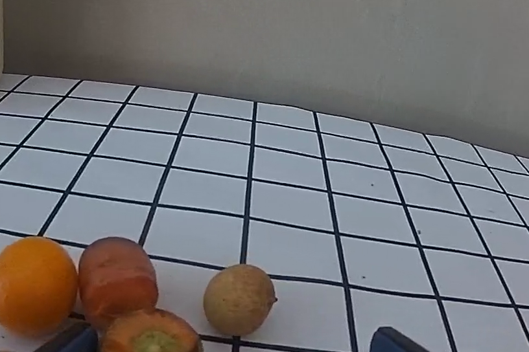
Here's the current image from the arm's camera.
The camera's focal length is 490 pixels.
The carrot chunk at <118, 279> and the small brown round fruit at <238, 299> are 4.3 centimeters apart.
From where the picture was taken, the carrot chunk at <118, 279> is about 16.3 centimeters away.
The real-world width of the small brown round fruit at <238, 299> is close to 2.5 centimeters.
